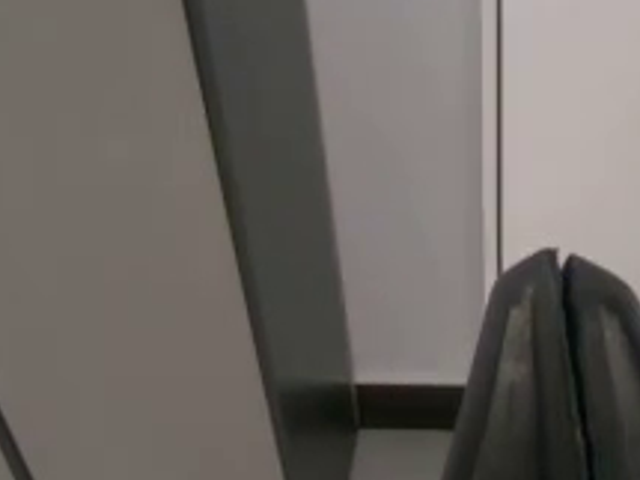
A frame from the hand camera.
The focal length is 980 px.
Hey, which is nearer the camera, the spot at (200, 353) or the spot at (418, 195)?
the spot at (200, 353)
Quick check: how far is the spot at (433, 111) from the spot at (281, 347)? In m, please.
approx. 0.318 m
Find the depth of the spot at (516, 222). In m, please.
approx. 0.765 m
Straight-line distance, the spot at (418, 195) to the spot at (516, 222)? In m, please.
approx. 0.386 m
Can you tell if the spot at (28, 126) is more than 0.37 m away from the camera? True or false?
true
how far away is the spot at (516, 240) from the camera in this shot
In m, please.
approx. 0.763 m
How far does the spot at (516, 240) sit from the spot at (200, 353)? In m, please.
approx. 0.315 m
